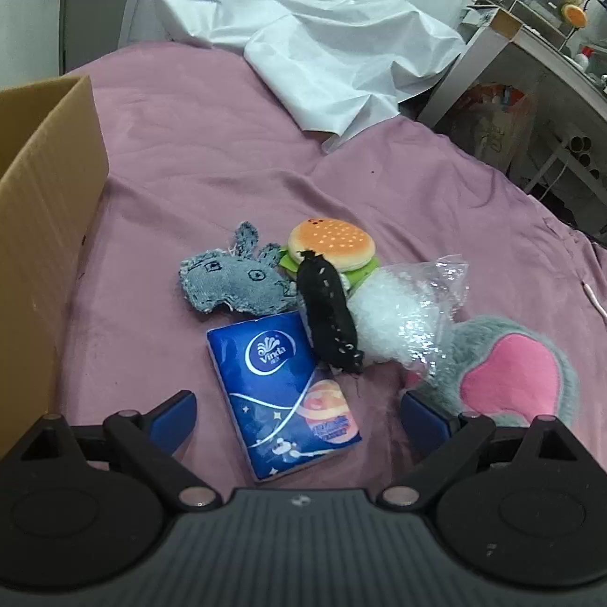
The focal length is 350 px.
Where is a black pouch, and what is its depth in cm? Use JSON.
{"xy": [327, 318], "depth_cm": 13.8}
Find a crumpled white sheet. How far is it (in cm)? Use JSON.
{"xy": [341, 61], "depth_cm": 44.7}
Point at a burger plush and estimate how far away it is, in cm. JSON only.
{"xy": [334, 243], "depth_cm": 19.0}
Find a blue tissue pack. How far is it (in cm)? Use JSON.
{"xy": [282, 388], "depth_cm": 14.4}
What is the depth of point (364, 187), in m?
0.28
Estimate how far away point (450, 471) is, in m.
0.07
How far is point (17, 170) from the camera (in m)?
0.09
